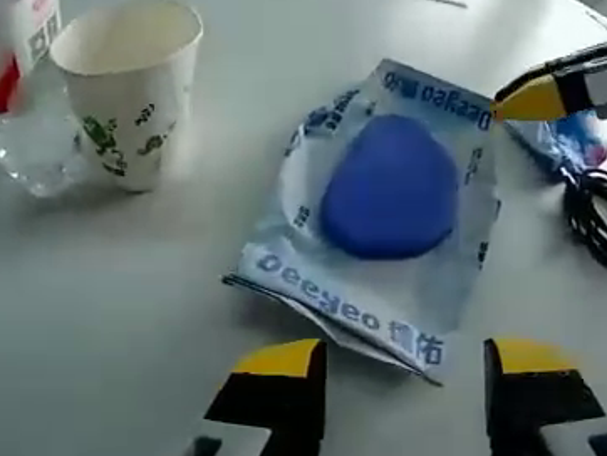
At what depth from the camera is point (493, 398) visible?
8.0 cm

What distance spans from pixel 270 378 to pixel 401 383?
0.249 feet

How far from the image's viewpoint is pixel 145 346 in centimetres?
13.9

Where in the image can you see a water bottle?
(2, 57)

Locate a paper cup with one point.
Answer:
[128, 91]

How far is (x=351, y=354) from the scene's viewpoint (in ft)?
0.49

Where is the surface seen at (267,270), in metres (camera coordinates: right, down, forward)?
(-0.015, 0.017, 0.143)

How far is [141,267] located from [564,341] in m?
0.23

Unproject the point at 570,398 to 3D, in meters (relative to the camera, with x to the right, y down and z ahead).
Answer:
(0.063, 0.047, 0.063)

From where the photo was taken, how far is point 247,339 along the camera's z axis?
0.488 ft

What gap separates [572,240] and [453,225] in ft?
0.36

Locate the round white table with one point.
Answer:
(77, 326)

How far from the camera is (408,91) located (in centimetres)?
23.5

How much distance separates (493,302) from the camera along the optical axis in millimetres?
170

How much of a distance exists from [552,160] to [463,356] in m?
0.18

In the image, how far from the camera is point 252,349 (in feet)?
0.48

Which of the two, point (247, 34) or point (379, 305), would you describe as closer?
point (379, 305)

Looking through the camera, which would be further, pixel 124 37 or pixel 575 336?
pixel 575 336

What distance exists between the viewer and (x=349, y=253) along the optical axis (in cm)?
16.8

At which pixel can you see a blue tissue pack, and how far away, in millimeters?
(572, 141), 250 millimeters

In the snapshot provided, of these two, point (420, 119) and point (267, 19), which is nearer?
point (420, 119)
